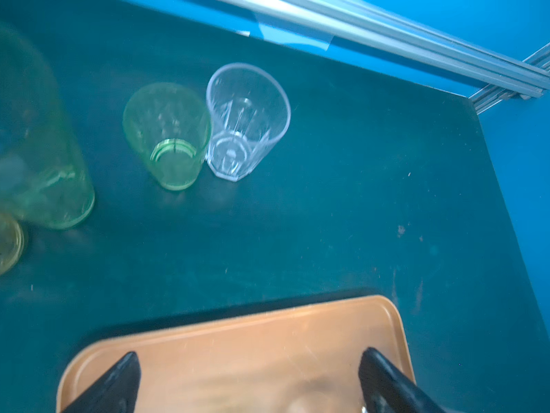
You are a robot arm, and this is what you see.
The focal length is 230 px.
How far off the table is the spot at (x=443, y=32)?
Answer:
About 3.2 inches
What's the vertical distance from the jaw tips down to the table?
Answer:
About 6.5 inches
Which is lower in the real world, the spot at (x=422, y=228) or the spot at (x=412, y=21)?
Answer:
The spot at (x=422, y=228)
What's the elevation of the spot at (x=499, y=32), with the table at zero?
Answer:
About 4.1 inches
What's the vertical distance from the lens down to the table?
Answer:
About 10.4 inches
